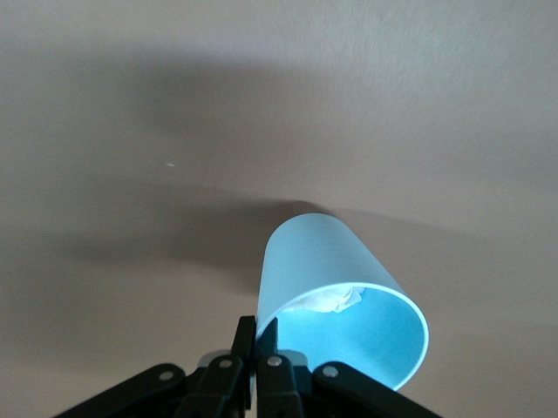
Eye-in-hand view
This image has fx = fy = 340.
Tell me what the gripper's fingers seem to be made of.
They look like black plastic or coated metal, joined with metal screws.
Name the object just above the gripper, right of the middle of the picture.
It is a light blue cup lying on its side.
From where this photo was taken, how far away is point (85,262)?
The distance between the lens and point (85,262) is 0.250 m.
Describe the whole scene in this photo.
A light blue cup lies on its side on a plain greyish-beige surface, with its open end facing the camera and something whitish inside. The black fingers of a gripper reach in from the bottom edge, close to the rim. Soft shadows stretch across the surface to the left of the cup.
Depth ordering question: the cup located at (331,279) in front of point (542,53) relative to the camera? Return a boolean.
true
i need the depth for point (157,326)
The camera sees point (157,326) at a depth of 0.273 m.
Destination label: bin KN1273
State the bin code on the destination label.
The bin code is KN1273.
